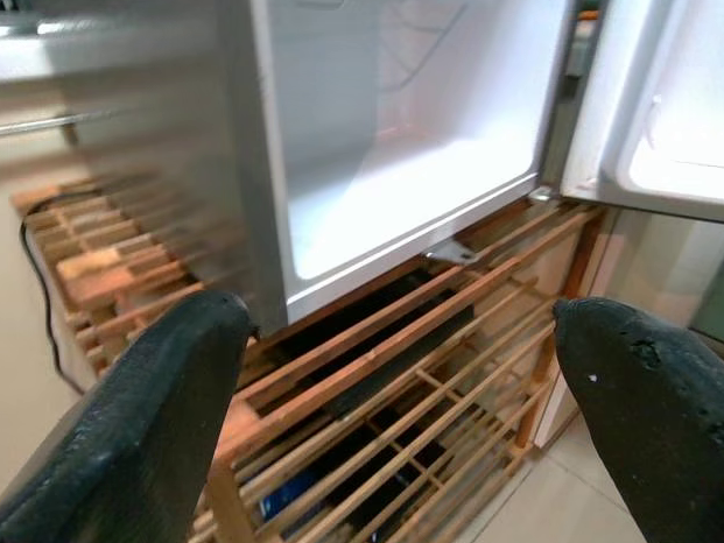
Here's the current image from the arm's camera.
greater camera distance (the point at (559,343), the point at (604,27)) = The point at (604,27).
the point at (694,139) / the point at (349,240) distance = 379 mm.
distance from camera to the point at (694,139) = 484 mm.
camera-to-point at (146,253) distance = 454 mm.
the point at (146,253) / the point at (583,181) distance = 476 mm.
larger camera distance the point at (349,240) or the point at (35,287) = The point at (35,287).
